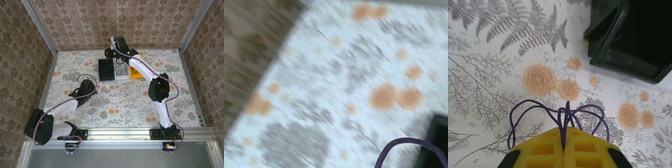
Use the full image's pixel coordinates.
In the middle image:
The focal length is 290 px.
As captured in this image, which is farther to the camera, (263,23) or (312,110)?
(263,23)

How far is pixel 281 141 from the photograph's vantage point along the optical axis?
1.565ft

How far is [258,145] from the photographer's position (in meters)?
0.506

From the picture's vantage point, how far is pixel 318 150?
0.425 metres

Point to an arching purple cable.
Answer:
(411, 140)

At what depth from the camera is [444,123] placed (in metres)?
0.248

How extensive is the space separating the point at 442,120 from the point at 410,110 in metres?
0.114

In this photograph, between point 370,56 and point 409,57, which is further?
point 370,56

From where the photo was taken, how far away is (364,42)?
1.534 ft

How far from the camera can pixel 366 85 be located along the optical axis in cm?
42.4

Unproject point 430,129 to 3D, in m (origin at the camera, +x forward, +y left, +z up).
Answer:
(0.253, -0.086, -0.041)

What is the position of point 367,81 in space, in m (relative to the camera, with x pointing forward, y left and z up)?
(0.426, -0.048, 0.004)

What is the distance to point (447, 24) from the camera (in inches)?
15.26

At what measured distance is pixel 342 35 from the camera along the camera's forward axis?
0.507 m

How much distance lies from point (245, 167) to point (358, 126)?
0.730ft

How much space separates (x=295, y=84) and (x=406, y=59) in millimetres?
210

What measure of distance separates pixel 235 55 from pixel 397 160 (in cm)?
41.7

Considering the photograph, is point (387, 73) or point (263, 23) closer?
point (387, 73)
